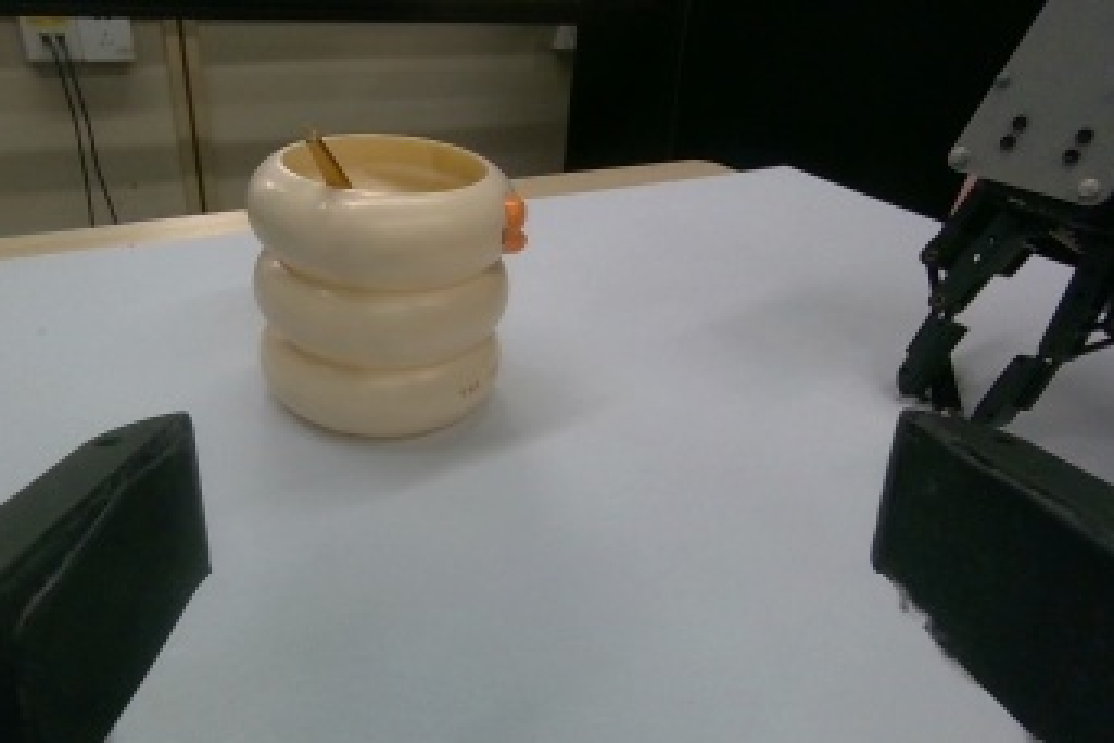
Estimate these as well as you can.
From the image, the width of the cream ribbed holder @ (382, 281) is estimated at 9.5 cm.
The cream ribbed holder @ (382, 281) appears at a camera distance of 24.1 cm.
